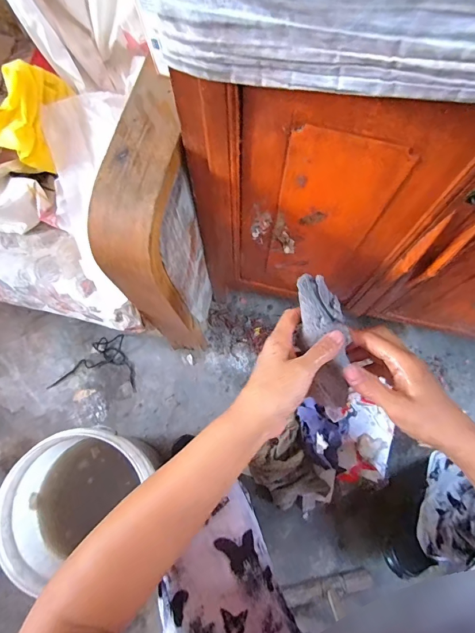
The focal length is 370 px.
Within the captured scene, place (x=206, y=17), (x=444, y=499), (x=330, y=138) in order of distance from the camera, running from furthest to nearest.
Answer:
(x=444, y=499) > (x=330, y=138) > (x=206, y=17)

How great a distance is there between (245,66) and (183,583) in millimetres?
471

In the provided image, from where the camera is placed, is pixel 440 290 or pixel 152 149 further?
pixel 440 290

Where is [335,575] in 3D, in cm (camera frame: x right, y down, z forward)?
(20.1, 53.1, 76.3)

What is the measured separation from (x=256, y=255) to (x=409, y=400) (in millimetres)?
356

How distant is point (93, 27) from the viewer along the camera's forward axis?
2.245 feet

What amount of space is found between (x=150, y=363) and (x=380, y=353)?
63.9cm

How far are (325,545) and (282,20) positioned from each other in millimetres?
877

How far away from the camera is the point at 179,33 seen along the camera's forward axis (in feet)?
0.966

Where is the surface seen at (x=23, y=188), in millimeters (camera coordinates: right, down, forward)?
(-366, -218, 636)

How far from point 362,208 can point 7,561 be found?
2.427 feet

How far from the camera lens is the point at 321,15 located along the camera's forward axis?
249 mm

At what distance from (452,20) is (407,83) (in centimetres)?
4.1

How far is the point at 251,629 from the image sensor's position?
0.364m

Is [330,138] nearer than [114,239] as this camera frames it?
Yes

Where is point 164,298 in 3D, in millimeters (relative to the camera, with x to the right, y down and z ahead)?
(-104, -26, 527)

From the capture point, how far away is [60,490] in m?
0.701

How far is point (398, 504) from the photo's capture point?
0.798 metres

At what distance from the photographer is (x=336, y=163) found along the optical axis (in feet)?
1.237

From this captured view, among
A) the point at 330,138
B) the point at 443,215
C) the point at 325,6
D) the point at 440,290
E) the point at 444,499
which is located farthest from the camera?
the point at 444,499

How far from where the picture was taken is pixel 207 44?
0.290m

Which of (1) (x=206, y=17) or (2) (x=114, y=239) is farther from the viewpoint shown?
(2) (x=114, y=239)

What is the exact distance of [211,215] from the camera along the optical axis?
54.8cm
